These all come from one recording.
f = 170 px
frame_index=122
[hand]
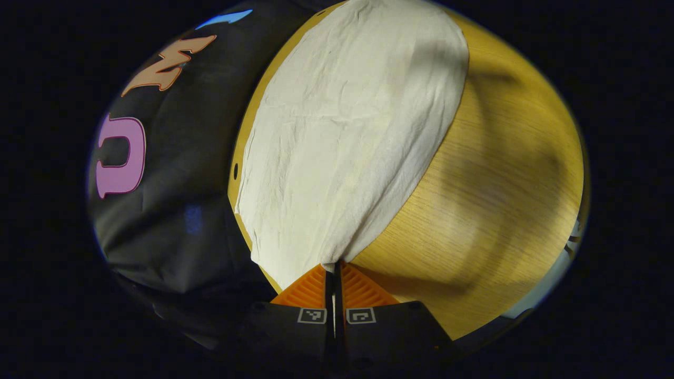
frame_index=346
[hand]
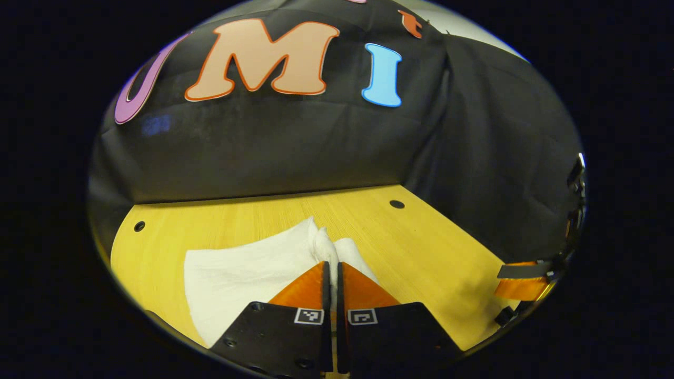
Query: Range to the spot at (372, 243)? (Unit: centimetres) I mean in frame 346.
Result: 39.6 centimeters
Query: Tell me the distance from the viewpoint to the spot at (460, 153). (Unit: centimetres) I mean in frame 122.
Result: 7.6 centimeters
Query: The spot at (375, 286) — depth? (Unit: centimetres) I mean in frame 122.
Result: 9.0 centimeters
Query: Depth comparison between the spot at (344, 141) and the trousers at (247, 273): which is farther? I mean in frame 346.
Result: The spot at (344, 141)
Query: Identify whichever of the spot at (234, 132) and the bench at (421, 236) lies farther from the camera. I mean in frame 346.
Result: The bench at (421, 236)
